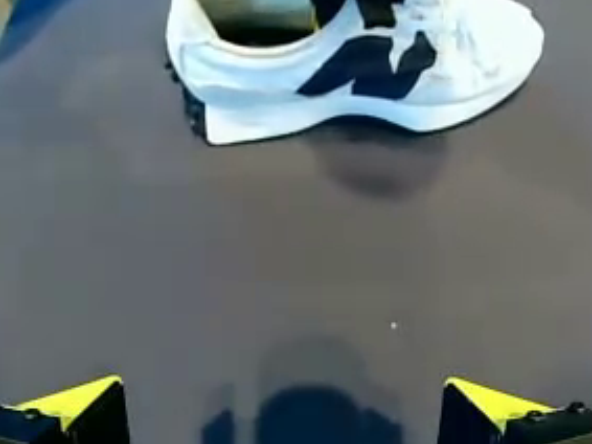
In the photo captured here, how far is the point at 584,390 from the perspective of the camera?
0.252 m

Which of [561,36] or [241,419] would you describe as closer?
[241,419]

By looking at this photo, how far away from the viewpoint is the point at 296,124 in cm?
31.7

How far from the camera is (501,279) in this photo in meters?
0.283

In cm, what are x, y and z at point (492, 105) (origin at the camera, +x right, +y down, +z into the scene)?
(16.2, -9.5, 32.8)

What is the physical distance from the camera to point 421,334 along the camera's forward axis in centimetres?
27.5

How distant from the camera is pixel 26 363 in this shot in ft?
0.907

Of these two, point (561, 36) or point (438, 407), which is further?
point (561, 36)

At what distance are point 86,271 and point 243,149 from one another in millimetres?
149

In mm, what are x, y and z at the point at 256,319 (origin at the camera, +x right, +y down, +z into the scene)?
(-26, 64, 283)

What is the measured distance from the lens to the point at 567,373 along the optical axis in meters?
0.257

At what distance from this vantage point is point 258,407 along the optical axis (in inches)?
10.40

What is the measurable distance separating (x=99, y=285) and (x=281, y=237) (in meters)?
0.137

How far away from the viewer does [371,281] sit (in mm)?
288

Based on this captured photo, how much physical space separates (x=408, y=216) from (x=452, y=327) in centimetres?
8.2

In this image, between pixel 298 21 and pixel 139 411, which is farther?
pixel 298 21

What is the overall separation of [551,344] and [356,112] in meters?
0.220
